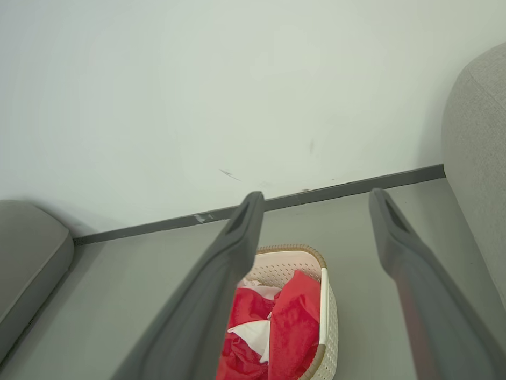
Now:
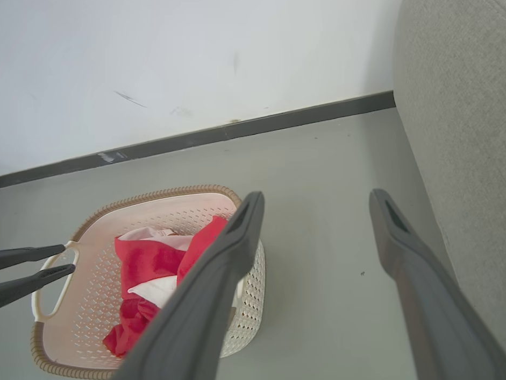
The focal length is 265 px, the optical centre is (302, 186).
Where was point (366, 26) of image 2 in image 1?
[417, 118]
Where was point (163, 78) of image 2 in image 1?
[255, 160]
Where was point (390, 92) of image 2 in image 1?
[441, 165]
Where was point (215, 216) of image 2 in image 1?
[296, 271]
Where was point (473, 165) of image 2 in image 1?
out of view
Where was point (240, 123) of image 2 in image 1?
[310, 192]
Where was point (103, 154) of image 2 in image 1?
[198, 215]
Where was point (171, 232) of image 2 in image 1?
[258, 283]
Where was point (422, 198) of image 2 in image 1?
[480, 260]
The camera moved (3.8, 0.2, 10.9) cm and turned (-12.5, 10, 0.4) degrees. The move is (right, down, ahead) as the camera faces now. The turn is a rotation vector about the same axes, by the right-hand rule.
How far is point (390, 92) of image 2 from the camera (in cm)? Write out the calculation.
In image 1: (441, 165)
Lens distortion: small
Without the rotation = (441, 165) rotated by (12.5, -10, -0.4) degrees = (390, 108)
Disparity in y = 108 − 92 = 16 px
Pixels from centre = 108 − 186 = -78 px
Depth = (focal length × move down − pixels from centre × move ahead) ÷ disparity = (265 × 0.2 − (-78) × 10.9) ÷ 16 = (53 − (-850.2)) ÷ 16 = 903.2 ÷ 16 = 56.5 cm
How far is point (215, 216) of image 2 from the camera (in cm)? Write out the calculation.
In image 1: (296, 271)
Lens distortion: small
Without the rotation = (296, 271) rotated by (12.5, -10, -0.4) degrees = (251, 212)
Disparity in x = 251 − 215 = 36 px
Pixels from centre = 251 − 302 = -51 px
Depth = (focal length × move right − pixels from centre × move ahead) ÷ disparity = (265 × 3.8 − (-51) × 10.9) ÷ 36 = (1007 − (-555.9)) ÷ 36 = 1562.9 ÷ 36 = 43.4 cm
